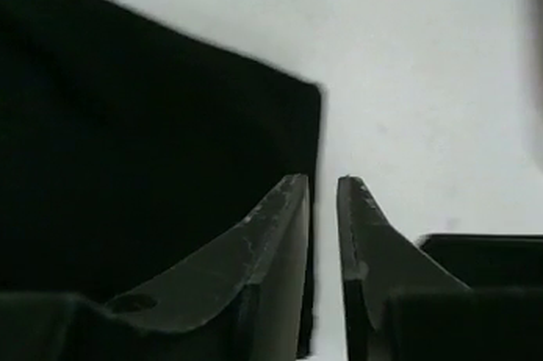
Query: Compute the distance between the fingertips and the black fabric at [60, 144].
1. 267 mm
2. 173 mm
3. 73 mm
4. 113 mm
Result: 2. 173 mm
